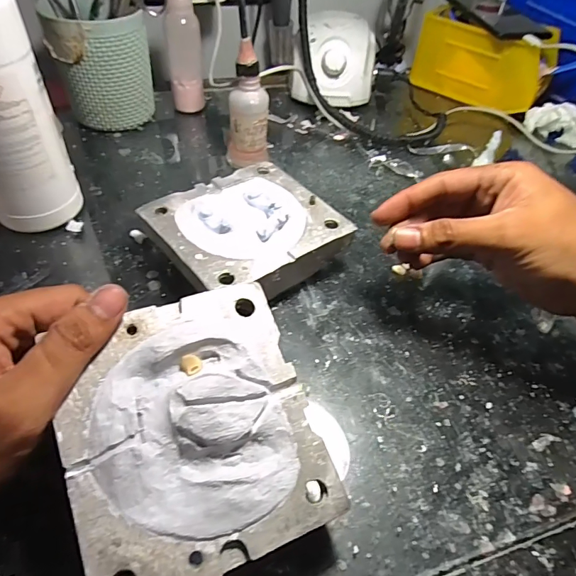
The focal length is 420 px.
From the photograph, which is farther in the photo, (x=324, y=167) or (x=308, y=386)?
(x=324, y=167)

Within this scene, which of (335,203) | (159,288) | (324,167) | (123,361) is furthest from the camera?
(324,167)

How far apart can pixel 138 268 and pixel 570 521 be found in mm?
327

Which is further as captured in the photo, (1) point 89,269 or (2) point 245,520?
(1) point 89,269

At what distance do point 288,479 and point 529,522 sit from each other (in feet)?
0.470

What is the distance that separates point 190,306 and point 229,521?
103mm

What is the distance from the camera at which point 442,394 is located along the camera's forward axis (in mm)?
280

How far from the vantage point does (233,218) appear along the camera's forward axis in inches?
12.70

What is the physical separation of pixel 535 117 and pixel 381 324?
15.97 inches

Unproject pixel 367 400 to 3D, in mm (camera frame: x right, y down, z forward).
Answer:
(52, 73, 271)

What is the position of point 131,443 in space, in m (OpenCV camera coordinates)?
(-0.068, 0.067, 0.180)

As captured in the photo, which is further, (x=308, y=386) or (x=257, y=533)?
(x=308, y=386)

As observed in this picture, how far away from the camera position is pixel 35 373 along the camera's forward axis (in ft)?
0.555

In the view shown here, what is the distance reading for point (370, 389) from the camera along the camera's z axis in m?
0.277

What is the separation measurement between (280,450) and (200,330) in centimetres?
7.1

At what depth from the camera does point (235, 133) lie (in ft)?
1.347

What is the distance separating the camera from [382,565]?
0.692 feet

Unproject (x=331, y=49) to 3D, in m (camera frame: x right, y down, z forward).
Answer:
(0.052, -0.282, 0.502)

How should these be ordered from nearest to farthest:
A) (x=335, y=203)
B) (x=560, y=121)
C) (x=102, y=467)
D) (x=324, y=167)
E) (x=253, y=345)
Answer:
(x=102, y=467)
(x=253, y=345)
(x=335, y=203)
(x=324, y=167)
(x=560, y=121)

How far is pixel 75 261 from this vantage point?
33.1cm

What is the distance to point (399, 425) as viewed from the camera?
0.260 metres

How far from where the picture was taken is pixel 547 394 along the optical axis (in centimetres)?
28.4

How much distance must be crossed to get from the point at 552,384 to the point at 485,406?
56 mm
